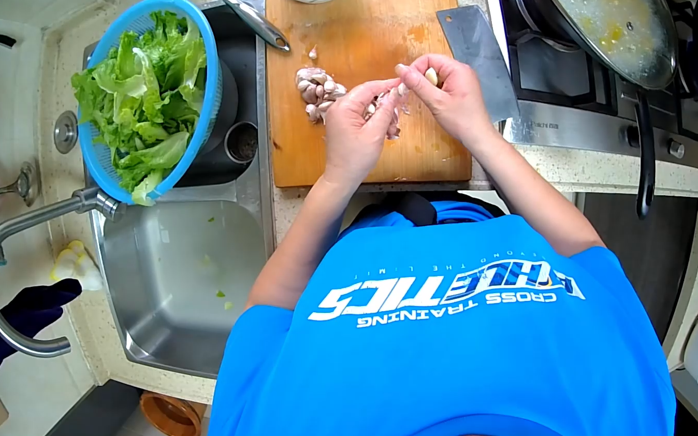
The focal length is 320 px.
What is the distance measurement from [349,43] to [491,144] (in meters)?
0.231

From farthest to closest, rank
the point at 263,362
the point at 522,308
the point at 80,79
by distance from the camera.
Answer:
the point at 80,79
the point at 263,362
the point at 522,308

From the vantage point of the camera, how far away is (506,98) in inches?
15.53

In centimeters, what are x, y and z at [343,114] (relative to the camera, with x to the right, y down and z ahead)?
(-0.5, -10.1, 29.9)

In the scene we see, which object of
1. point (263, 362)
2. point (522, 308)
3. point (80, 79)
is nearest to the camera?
point (522, 308)

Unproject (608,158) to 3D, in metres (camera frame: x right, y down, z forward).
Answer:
(0.470, -0.109, 0.427)

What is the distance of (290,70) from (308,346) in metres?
0.343

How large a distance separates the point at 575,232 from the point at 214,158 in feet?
1.999

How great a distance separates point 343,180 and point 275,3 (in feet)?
0.947

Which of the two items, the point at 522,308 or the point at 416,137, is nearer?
the point at 522,308

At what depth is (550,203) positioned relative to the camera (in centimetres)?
29.0

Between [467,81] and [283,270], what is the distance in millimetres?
280

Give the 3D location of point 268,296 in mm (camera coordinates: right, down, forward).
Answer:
(-93, 91, 355)

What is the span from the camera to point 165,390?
55.0 cm

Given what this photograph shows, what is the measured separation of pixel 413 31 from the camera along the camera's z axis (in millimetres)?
377

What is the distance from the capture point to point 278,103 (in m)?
0.404

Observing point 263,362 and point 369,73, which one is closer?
point 263,362

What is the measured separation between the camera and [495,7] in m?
0.371

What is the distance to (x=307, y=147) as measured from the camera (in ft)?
1.374

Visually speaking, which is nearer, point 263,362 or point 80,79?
point 263,362

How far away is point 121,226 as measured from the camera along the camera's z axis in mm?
539

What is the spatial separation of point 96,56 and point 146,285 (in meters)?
0.511

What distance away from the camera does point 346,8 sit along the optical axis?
0.371 m
